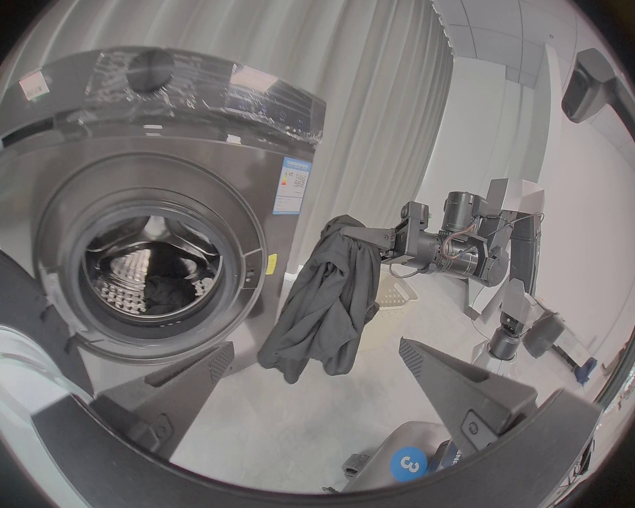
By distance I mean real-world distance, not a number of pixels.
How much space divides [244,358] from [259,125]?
2.143 ft

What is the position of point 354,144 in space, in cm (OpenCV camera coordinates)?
(21.7, -63.2, 92.2)

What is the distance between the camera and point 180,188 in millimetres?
207

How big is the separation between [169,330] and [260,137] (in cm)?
44.9

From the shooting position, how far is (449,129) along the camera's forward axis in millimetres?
1628

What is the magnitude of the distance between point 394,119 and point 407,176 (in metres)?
0.73

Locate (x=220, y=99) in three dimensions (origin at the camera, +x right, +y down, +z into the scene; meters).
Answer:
(-0.125, -0.203, 0.167)

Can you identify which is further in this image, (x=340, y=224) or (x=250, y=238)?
(x=250, y=238)

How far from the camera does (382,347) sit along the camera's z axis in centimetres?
84.9

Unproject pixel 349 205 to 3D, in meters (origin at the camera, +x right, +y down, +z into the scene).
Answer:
(0.226, -0.342, 1.225)

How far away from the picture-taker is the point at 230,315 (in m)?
0.40

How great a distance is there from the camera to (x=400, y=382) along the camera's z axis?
680mm

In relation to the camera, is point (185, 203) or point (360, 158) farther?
point (360, 158)

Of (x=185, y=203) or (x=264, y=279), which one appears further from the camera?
(x=264, y=279)

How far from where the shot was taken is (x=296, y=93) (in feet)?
0.76

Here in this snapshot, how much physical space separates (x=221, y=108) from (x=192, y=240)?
47.5cm

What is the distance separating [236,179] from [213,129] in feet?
0.28

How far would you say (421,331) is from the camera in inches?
40.39

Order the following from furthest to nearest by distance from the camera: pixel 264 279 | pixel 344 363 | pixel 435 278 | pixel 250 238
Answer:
1. pixel 435 278
2. pixel 264 279
3. pixel 250 238
4. pixel 344 363

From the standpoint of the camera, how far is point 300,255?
1.12 meters

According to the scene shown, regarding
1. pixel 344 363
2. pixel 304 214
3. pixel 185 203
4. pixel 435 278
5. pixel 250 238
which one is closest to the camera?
pixel 185 203

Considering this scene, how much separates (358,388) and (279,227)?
71.3 cm

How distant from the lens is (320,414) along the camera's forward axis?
50.3 centimetres
